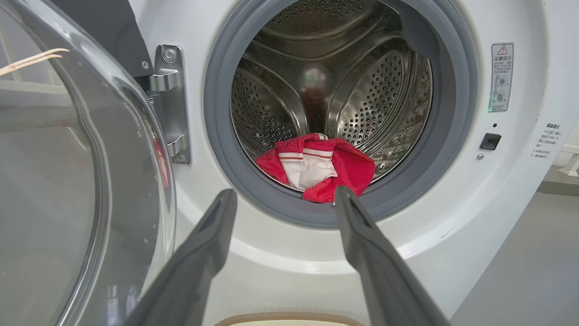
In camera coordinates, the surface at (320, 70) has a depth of 558 mm.
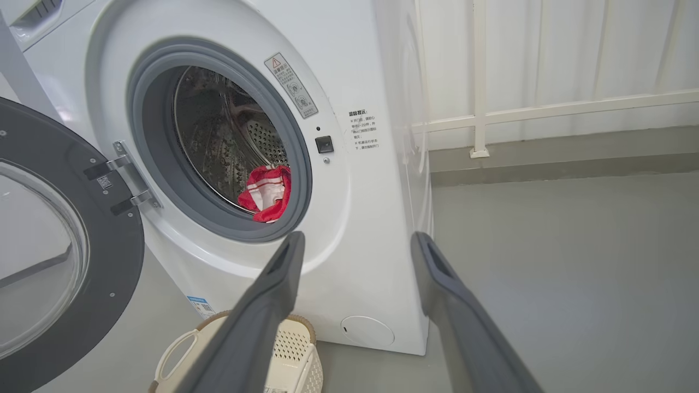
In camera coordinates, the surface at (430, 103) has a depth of 931 mm.
